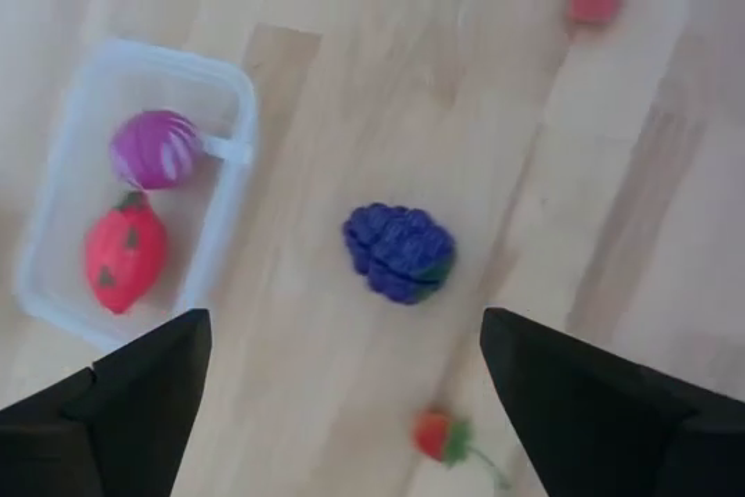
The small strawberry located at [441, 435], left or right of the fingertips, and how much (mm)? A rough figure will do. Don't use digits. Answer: Fifty-nine millimetres to the right
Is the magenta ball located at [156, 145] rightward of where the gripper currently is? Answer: No
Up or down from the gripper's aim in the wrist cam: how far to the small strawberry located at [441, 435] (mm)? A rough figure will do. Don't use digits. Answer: One hundred fourteen millimetres down
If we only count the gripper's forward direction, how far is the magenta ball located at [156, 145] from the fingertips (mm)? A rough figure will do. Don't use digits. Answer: One hundred sixty-seven millimetres
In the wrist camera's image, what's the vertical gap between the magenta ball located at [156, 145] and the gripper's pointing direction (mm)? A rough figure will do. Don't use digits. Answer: Twenty-six millimetres up
